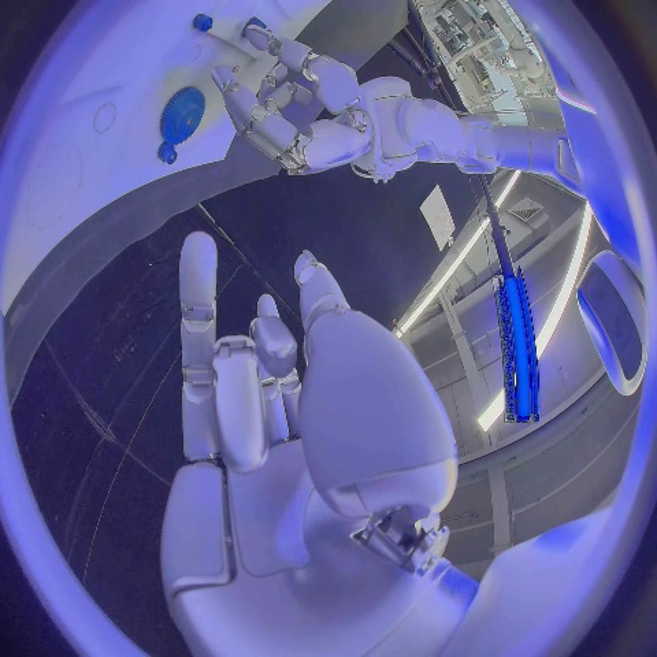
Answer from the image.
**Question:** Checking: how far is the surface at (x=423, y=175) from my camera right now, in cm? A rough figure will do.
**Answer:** Roughly 82 cm from the viewpoint.

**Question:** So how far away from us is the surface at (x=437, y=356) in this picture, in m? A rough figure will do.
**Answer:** Around 2.38 m.

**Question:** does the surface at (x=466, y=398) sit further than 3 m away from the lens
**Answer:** No.

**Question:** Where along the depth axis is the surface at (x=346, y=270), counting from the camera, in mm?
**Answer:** Estimated at 974 mm.

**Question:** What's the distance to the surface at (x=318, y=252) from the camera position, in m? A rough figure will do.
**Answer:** The surface at (x=318, y=252) sits about 0.91 m away.

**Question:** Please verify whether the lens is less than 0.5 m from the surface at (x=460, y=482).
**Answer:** No.

